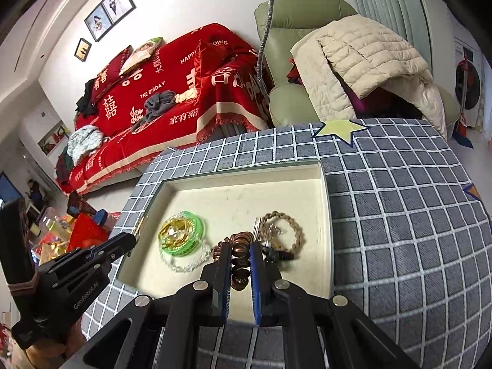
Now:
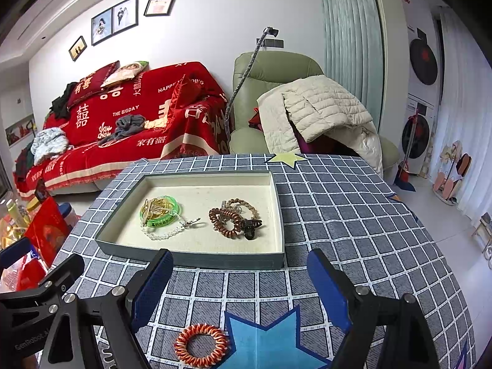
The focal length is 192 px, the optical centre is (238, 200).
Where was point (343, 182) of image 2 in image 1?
[415, 167]
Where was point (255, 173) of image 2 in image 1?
[298, 165]
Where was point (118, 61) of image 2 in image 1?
[129, 46]
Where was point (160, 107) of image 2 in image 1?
[188, 77]
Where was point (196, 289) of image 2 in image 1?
[220, 345]
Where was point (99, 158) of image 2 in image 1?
[135, 144]
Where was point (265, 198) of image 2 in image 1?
[314, 203]
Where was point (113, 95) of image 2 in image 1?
[135, 78]
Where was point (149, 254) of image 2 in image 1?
[168, 302]
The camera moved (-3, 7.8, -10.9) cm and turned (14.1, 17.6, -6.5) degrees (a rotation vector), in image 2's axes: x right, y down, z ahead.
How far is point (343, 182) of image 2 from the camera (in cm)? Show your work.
Match in image 1: (415, 167)
Lens distortion: too large to triangulate
Estimated depth ~ 40.1 cm
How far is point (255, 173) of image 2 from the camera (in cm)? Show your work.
Match in image 1: (298, 165)
Lens distortion: small
Corrected for the turn = (298, 165) rotated by (-14.1, -17.6, 6.5) degrees = (237, 217)
Disparity in y = 217 - 173 = 44 px
Pixels from centre = 217 - 200 = 17 px
Depth = (focal length * move down - pixels from centre * move ahead) / disparity = (192 * 7.8 - 17 * (-10.9)) / 44 = (1497.6 - (-185.3)) / 44 = 1682.9 / 44 = 38.2 cm
